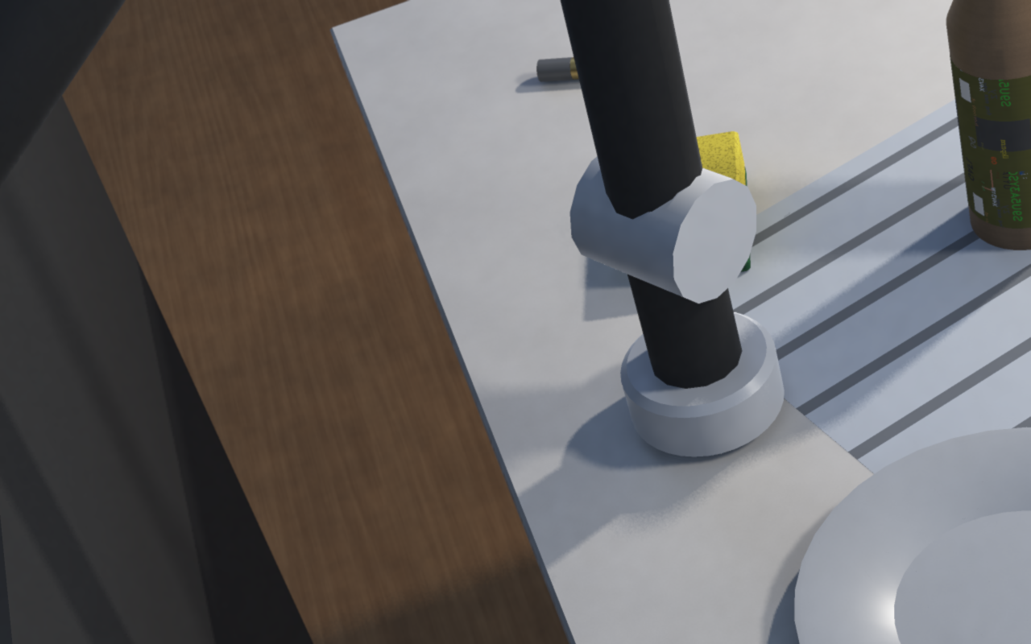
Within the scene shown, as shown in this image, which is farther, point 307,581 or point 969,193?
point 307,581

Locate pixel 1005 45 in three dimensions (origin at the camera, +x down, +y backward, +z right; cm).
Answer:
(-13.4, -100.7, 23.8)

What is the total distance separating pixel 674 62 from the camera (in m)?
0.912

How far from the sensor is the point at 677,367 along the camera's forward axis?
1.011 meters

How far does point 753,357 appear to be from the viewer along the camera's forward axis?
40.32 inches

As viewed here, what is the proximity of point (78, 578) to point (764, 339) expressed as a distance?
1.183ft

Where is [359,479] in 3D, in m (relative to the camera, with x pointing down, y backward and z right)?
(0.161, -2.123, -0.159)

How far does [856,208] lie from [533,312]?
0.188 m

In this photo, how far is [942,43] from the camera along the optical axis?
1.245m

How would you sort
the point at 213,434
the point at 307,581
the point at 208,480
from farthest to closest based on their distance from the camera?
the point at 307,581
the point at 213,434
the point at 208,480

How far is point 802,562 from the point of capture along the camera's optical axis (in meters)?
0.943

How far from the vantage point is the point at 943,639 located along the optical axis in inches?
35.66

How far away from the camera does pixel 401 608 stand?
1974 mm

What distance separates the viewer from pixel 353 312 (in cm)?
233.3

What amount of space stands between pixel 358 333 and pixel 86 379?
4.004 ft

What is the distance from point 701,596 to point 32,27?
42.5 centimetres

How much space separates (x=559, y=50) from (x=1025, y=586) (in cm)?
55.0

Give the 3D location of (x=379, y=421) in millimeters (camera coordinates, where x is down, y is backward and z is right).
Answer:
(105, -2183, -143)

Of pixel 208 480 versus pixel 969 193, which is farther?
pixel 208 480

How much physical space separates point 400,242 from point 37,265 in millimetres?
1357

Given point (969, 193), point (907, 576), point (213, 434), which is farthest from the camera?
point (213, 434)

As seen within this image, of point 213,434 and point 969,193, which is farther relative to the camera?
point 213,434

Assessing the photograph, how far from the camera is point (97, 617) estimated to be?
88.3 cm
